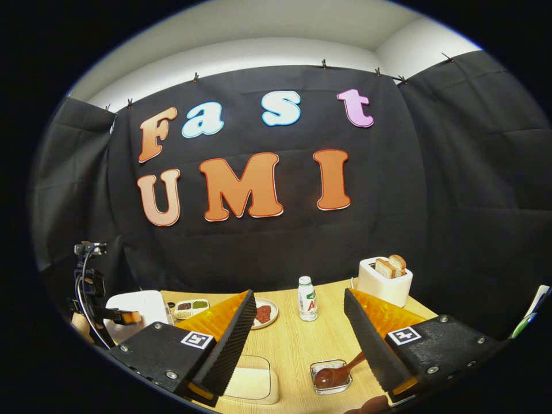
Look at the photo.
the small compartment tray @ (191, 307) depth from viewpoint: 617 millimeters
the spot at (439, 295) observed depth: 575 millimeters
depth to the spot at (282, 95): 779 millimeters
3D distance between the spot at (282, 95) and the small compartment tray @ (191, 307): 1213 millimeters
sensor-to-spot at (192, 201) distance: 822 millimeters
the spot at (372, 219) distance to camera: 827 millimeters
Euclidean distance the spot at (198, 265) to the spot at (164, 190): 469 millimeters
